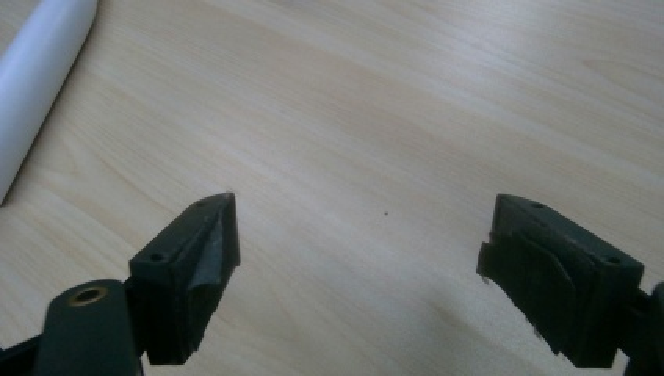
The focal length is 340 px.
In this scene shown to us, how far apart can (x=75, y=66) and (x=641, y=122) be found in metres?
0.302

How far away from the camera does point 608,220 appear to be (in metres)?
0.137

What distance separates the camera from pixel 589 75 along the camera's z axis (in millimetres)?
170

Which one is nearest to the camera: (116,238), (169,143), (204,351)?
(204,351)

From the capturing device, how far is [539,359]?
0.382ft

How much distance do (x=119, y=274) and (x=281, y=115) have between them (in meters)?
0.102

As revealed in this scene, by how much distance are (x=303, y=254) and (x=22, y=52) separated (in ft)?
0.596

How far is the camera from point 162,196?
157mm

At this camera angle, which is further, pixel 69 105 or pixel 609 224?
pixel 69 105

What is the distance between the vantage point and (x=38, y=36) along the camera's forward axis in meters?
0.182

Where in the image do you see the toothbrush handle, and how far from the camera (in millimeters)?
(36,86), 174 millimeters

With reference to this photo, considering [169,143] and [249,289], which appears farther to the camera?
[169,143]

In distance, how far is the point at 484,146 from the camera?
0.513ft

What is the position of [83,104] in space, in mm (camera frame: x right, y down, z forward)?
(-137, -46, 188)

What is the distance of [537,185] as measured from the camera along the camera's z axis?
5.74 inches

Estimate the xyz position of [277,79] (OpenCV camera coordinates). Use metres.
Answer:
(-0.029, -0.059, 0.184)

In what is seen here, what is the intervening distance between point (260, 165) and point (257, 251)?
1.63 inches

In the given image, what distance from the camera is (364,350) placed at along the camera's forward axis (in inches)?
4.82
